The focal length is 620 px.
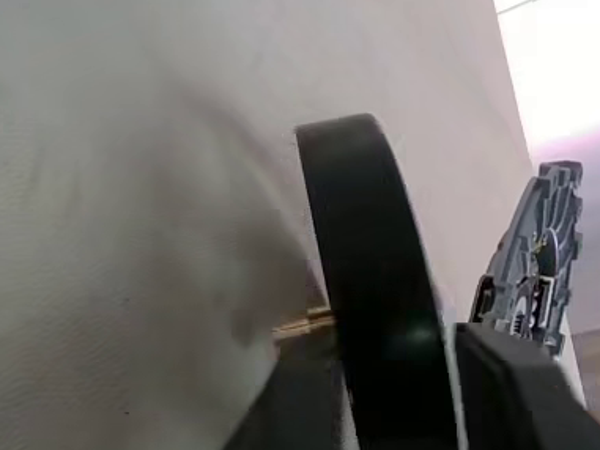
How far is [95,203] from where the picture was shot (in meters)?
0.114

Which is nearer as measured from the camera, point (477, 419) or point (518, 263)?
point (477, 419)

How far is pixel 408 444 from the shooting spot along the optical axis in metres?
0.094

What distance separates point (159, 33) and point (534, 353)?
11.2 cm

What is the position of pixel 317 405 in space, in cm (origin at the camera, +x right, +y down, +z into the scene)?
(0.2, 2.2, 7.3)

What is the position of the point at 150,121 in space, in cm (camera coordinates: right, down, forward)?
(-3.1, -2.2, 13.6)

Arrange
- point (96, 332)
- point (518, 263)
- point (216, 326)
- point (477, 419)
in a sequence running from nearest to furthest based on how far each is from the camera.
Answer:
point (477, 419), point (96, 332), point (216, 326), point (518, 263)

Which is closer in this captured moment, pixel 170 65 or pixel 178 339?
pixel 178 339

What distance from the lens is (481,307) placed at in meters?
0.190

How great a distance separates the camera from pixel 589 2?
905mm

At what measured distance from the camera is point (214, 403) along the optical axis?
0.124 metres

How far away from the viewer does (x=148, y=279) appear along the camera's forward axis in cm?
12.0

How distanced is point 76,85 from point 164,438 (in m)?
0.067

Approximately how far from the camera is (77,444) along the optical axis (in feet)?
0.313

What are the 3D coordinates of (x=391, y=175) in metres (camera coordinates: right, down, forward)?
(0.016, -0.008, 0.108)

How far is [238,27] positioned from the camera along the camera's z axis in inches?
7.23

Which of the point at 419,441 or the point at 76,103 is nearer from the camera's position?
the point at 419,441

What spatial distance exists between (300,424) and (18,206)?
0.059m

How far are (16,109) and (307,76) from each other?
12.4 cm

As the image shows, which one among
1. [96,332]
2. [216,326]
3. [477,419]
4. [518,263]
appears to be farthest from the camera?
[518,263]

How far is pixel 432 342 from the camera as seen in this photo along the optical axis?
92 mm

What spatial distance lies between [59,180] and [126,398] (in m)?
0.039
